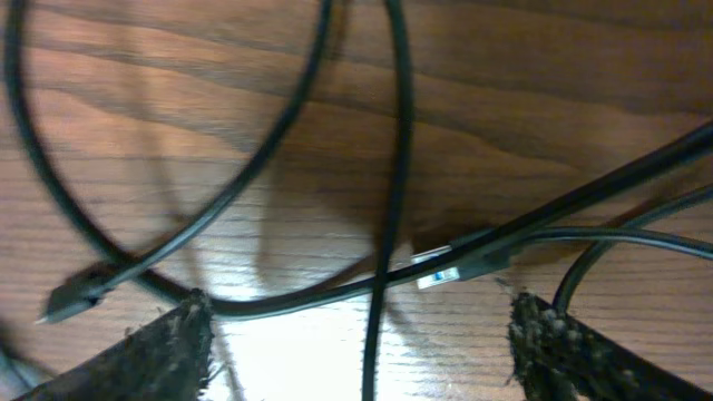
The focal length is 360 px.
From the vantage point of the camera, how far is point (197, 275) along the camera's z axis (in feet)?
0.411

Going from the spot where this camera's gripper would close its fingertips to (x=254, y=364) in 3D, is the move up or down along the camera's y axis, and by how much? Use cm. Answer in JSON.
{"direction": "down", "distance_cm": 2.5}

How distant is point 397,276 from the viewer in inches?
4.86

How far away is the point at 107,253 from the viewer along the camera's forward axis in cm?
12.4

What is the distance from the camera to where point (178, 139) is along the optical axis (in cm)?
12.0

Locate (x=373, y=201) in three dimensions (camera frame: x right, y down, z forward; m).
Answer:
(0.007, 0.001, 0.122)

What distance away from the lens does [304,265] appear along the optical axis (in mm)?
124

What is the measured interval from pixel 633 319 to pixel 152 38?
0.188 m

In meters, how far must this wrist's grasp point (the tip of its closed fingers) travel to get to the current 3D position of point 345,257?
0.033

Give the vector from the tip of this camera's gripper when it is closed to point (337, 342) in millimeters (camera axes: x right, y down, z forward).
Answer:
(-6, 16, 33)

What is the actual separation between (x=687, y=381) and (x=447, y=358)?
0.085m

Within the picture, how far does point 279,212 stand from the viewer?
0.402ft

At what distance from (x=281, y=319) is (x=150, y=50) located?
3.95 inches

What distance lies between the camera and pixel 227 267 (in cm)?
12.5

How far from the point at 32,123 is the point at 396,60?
0.123m

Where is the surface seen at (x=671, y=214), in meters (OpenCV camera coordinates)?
(0.107, 0.005, 0.120)

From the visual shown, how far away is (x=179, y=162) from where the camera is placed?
121 millimetres

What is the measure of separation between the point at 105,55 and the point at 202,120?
38 mm

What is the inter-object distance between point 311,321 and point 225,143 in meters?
0.068

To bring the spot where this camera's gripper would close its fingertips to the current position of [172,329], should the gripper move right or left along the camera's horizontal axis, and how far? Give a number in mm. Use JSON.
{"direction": "left", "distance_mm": 40}

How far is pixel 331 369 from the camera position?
0.422 ft

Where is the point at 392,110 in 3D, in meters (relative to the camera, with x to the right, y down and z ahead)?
(0.013, -0.029, 0.119)
